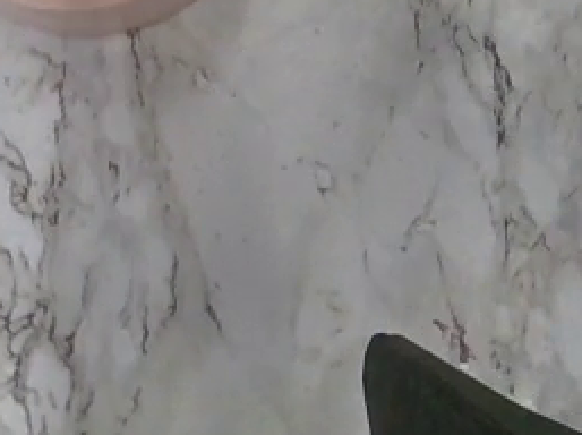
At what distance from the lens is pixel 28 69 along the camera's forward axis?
10.04 inches

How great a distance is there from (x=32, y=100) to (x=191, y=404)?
0.100 metres

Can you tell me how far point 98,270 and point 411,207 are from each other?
0.091 m

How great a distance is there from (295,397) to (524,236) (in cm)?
7.7

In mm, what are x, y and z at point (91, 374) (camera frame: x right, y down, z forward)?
(-58, 46, 255)

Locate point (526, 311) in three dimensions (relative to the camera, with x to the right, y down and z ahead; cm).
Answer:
(6.4, 2.6, 25.8)

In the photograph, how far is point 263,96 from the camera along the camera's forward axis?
0.842 ft

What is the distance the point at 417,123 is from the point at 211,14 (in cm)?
6.6

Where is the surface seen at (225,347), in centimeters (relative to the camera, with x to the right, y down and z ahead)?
(-1.9, 3.8, 25.6)

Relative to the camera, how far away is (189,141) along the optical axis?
0.256 m

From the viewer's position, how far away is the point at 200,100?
256mm

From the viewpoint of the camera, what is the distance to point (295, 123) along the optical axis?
25.7cm

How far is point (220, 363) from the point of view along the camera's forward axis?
0.256 metres

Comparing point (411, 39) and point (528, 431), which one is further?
point (411, 39)

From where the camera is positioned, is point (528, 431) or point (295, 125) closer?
point (528, 431)

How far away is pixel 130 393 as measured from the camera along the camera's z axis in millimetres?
255

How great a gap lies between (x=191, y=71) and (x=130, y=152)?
0.029 meters

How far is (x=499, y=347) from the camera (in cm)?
25.8

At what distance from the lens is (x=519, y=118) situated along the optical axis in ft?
0.847

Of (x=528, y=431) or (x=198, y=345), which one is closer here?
(x=528, y=431)

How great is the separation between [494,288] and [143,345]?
100 millimetres
